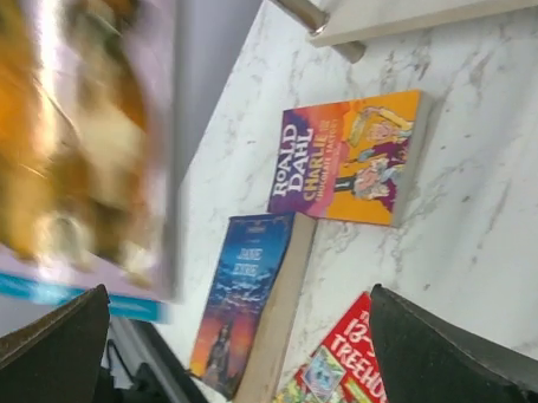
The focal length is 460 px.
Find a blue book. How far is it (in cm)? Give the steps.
Position in the image: (244, 331)
Opposite edges: (227, 397), (275, 216)
Apparent size = sqrt((275 - 227)^2 + (397 - 216)^2) = 187 px
Actual size ≈ 20.3 cm
Distance from the camera = focal length * actual size / apparent size = 460 * 20.3 / 187 = 49.9 cm
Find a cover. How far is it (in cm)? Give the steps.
Position in the image: (344, 150)
Opposite edges: (333, 218), (353, 100)
Apparent size = sqrt((353 - 333)^2 + (218 - 100)^2) = 120 px
Actual size ≈ 12.7 cm
Distance from the camera = focal length * actual size / apparent size = 460 * 12.7 / 120 = 48.7 cm
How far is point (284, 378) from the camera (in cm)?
47.6
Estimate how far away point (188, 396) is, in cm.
61.3
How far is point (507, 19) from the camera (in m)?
0.40
